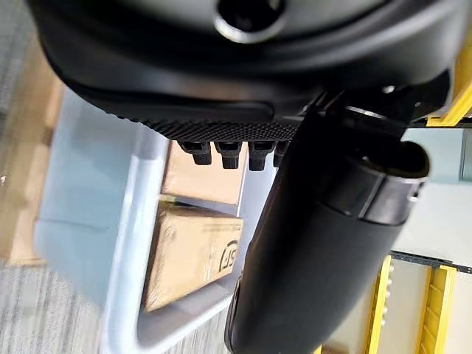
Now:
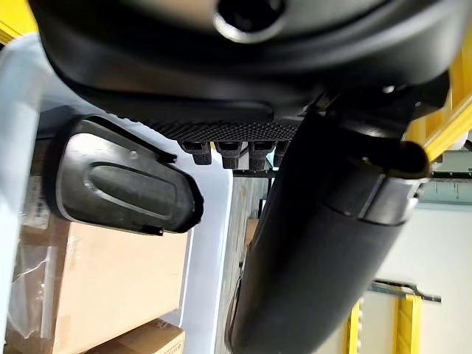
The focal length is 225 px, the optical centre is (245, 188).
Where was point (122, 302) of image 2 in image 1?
[206, 174]
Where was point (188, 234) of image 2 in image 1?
hidden
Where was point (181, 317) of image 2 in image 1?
[240, 211]
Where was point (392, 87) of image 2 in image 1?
on the gripper
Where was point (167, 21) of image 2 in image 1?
on the gripper
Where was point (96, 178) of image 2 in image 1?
hidden
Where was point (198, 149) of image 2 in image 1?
on the gripper
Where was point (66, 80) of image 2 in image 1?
on the gripper
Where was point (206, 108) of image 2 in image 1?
on the gripper
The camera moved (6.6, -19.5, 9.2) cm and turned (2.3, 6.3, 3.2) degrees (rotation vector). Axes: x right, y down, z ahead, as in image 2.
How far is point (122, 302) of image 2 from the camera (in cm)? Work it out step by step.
Match in image 1: (206, 174)
Lens distortion: small
Corrected for the turn = (206, 174) rotated by (-2.3, -6.3, -3.2) degrees = (180, 186)
Shift in y = 186 - 302 = -116 px
Pixels from centre = 186 - 188 = -2 px
Depth = (focal length * move down - pixels from centre * move ahead) / shift = (225 * (-19.5) - (-2) * 9.2) / (-116) = (-4387.5 - (-18.4)) / (-116) = -4369.1 / (-116) = 37.7 cm
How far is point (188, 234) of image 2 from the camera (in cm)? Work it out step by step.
Match in image 1: hidden, so can't triangulate
Estimated depth: about 52.4 cm
